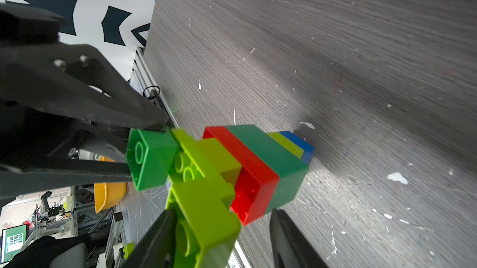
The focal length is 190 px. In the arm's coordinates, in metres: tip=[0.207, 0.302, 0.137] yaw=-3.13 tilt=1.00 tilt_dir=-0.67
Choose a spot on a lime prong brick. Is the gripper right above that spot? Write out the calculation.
Lime prong brick: at (203, 221)
Spot straight below the gripper: (228, 218)
Offset right in the picture ≈ 0.007 m (measured in the arm's xy plane; from this camera angle, the point appears left of the landing spot)
Offset up in the picture ≈ 0.006 m
Picture right, in the arm's axes = (cos(yaw), sin(yaw)) = (cos(-3.13), sin(-3.13)) = (-1.000, -0.012)
Picture up, in the arm's axes = (-sin(yaw), cos(yaw)) = (0.012, -1.000)
Move = offset right × picture right + offset up × picture up = 0.007 × (-1.000, -0.012) + 0.006 × (0.012, -1.000) = (-0.007, -0.006) m
New position = tip + move = (0.207, 0.302) + (-0.007, -0.006) = (0.200, 0.296) m
Distance to move = √((-0.007)² + (-0.006)²) = 0.009 m
Lined up (within 0.02 m)? 0.009 < 0.02, so yes
